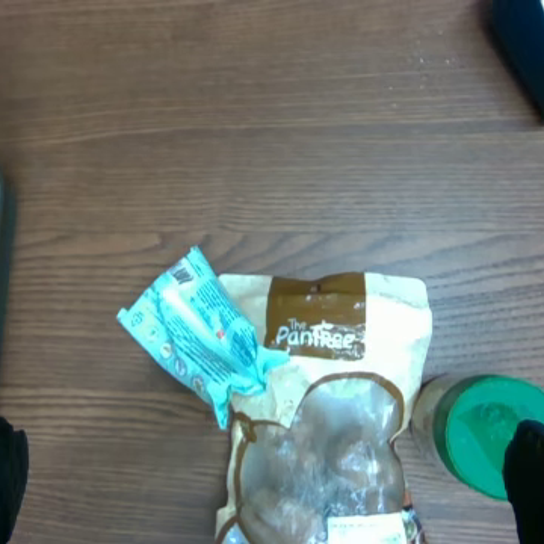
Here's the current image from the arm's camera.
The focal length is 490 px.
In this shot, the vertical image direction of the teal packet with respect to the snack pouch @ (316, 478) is up.
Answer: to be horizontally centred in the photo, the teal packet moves right.
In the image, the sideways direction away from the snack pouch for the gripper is left.
